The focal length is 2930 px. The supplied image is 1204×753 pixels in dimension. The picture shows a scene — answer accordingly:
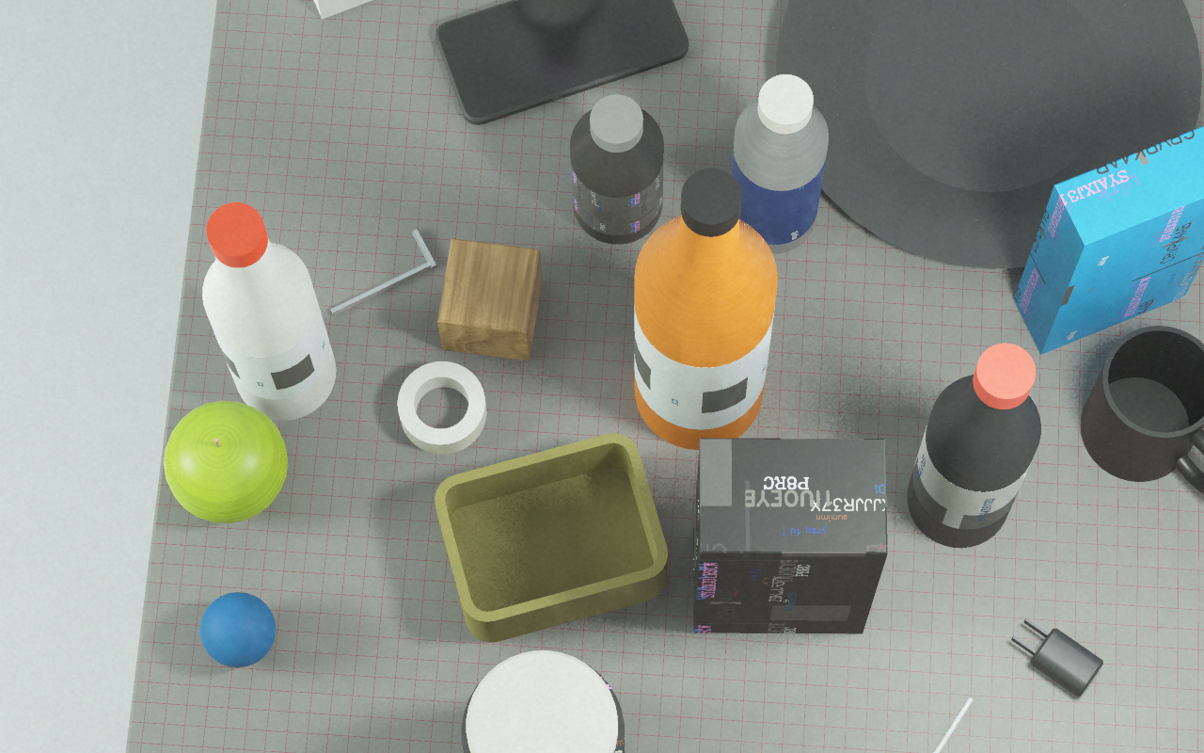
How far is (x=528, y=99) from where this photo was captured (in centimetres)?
178.1

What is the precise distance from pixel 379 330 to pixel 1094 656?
0.46 m

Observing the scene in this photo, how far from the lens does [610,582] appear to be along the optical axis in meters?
1.64

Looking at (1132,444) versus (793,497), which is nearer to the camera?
(793,497)

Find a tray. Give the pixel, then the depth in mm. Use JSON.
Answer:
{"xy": [552, 537], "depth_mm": 1698}

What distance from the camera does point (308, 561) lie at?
66.87 inches

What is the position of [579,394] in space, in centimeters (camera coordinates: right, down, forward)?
(-1.3, 1.1, 172.9)

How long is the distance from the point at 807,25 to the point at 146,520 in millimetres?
961

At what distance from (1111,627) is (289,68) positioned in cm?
59.9

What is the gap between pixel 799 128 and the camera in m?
1.61

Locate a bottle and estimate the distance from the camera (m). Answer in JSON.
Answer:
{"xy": [976, 450], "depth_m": 1.548}

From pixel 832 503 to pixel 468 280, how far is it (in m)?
0.29

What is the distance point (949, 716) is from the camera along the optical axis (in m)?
1.67

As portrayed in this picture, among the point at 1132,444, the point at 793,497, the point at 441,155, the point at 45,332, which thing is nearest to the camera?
the point at 793,497

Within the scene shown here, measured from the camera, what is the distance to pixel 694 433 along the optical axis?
5.537 feet

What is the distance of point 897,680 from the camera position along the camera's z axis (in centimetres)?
167.2

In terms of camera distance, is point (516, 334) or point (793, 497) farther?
point (516, 334)

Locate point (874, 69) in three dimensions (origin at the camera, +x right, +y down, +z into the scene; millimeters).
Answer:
(166, -187, 1790)

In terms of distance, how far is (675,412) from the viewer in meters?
1.66
